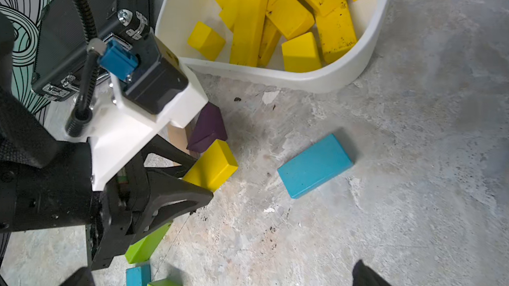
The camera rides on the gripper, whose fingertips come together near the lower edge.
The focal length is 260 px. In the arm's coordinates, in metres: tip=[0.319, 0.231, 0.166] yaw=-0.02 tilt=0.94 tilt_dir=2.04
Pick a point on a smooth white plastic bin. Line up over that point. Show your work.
Smooth white plastic bin: pixel (320, 81)
Going straight down, the gripper lands at: (320, 251)
Error right in the image ≈ 0.028 m
Error up in the image ≈ 0.118 m
Image right, in the arm's axes = (cos(yaw), sin(yaw)) = (cos(-0.02), sin(-0.02)) = (1.000, -0.020)
Image up, in the arm's axes = (-sin(yaw), cos(yaw)) = (0.020, 1.000)
Move = error right × image right + error up × image up = 0.028 × (1.000, -0.020) + 0.118 × (0.020, 1.000) = (0.030, 0.117) m
New position = tip + move = (0.319, 0.231) + (0.030, 0.117) = (0.349, 0.348) m
Distance to move = √(0.030² + 0.117²) = 0.121 m
Lined up to begin with (within 0.02 m)? 0.121 ≥ 0.02, so no
